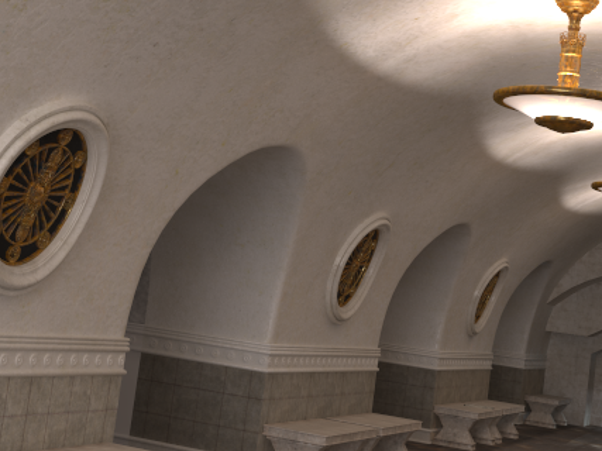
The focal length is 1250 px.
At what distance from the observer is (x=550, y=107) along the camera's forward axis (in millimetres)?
8555

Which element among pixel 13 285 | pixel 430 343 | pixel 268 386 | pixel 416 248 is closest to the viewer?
pixel 13 285

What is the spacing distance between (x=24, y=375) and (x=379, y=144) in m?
4.67

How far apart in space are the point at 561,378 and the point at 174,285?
562 inches

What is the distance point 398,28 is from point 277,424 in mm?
4190

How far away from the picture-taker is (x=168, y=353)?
11703 millimetres

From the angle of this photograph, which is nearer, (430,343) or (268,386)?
(268,386)

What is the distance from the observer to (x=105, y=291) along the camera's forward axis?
846cm

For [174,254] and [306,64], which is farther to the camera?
[174,254]

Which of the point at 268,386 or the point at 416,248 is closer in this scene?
the point at 268,386

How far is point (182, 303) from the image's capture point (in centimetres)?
1172

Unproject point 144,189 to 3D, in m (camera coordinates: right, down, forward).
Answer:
(-1.06, -0.24, 8.45)

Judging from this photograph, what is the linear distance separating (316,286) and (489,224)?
4861mm

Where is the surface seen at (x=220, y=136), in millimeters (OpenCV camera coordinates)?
(-576, -641, 8911)

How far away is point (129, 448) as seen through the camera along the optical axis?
858 centimetres

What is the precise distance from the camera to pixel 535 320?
22730 millimetres

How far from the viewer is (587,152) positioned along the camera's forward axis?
15178mm

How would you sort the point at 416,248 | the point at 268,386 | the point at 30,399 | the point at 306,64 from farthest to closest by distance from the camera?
the point at 416,248, the point at 268,386, the point at 306,64, the point at 30,399

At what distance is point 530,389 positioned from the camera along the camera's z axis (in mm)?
23329

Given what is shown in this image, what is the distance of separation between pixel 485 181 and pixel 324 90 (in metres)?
5.39

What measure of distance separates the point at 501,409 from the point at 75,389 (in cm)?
1079

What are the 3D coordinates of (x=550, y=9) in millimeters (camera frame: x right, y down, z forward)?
(1820, -1582, 9149)

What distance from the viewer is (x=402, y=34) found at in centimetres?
921
